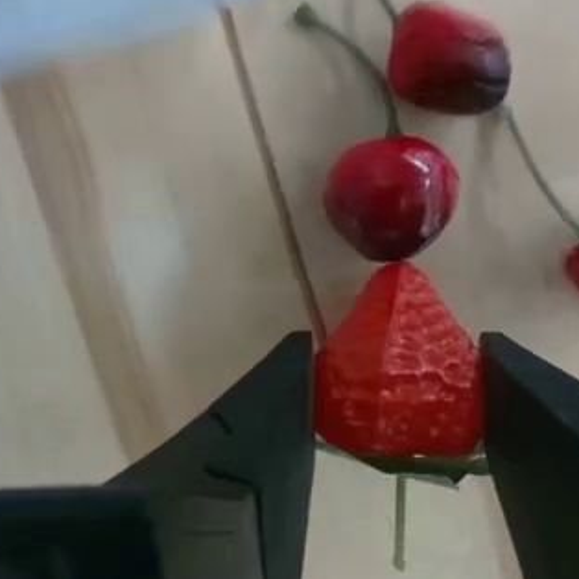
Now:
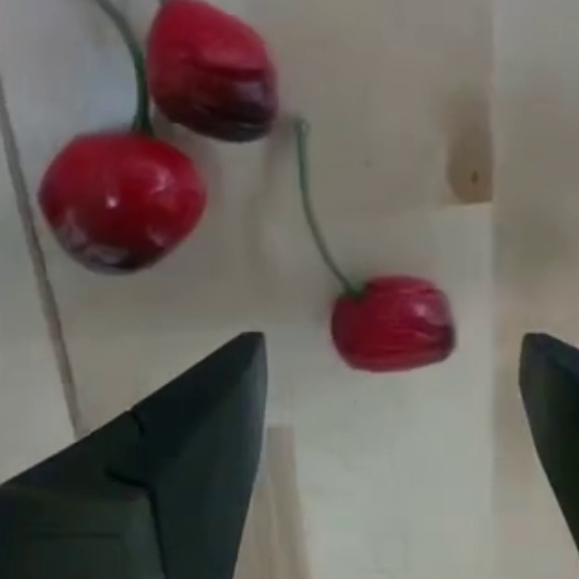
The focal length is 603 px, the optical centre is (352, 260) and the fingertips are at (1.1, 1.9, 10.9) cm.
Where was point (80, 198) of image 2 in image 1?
[359, 197]
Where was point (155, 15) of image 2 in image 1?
[393, 23]
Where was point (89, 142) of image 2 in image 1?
[359, 149]
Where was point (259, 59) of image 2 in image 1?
[494, 31]
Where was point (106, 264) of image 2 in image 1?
[389, 252]
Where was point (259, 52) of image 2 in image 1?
[489, 29]
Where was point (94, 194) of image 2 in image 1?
[371, 191]
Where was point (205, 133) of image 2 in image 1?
[452, 112]
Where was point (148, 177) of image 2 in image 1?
[413, 169]
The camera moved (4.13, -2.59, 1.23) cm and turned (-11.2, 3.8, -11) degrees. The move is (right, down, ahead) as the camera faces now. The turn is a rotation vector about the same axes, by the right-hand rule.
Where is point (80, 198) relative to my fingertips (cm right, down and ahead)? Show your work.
Same point in image 1: (359, 197)
Lens distortion: small
Corrected for the turn = (359, 197) rotated by (11.2, -3.8, 11) degrees = (343, 73)
Shift in x = 343 - 80 = 263 px
Pixels from centre = 343 - 352 = -9 px
Depth = (focal length × move right - pixels from centre × move ahead) / shift = (603 × 4.13 - (-9) × 1.23) / 263 = (2490.39 - (-11.07)) / 263 = 2501.46 / 263 = 9.5 cm
Right of the camera = (x - centre x) × depth / focal length = (80 - 352) × 9.5 / 603 = -4.3 cm
Down from the camera = (y - centre y) × depth / focal length = (198 - 260) × 9.5 / 603 = -1.0 cm
From the fingertips = (right, down, depth) - fingertips = (-4.3, -1.0, 9.5) - (1.1, 1.9, 10.9) = (-5.4, -2.9, -1.4) cm
Between the fingers? no
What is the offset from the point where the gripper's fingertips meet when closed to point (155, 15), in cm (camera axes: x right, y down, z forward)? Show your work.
Same point in image 1: (393, 23)
Lens distortion: small
Corrected for the turn = (393, 23) rotated by (11.2, -3.8, 11) degrees = (416, -114)
Shift in x = 416 - 155 = 261 px
Pixels from centre = 416 - 352 = 64 px
Depth = (focal length × move right - pixels from centre × move ahead) / shift = (603 × 4.13 - 64 × 1.23) / 261 = (2490.39 - 78.72) / 261 = 2411.67 / 261 = 9.2 cm
Right of the camera = (x - centre x) × depth / focal length = (155 - 352) × 9.2 / 603 = -3.0 cm
Down from the camera = (y - centre y) × depth / focal length = (15 - 260) × 9.2 / 603 = -3.7 cm
From the fingertips = (right, down, depth) - fingertips = (-3.0, -3.7, 9.2) - (1.1, 1.9, 10.9) = (-4.1, -5.6, -1.7) cm
Between the fingers? no
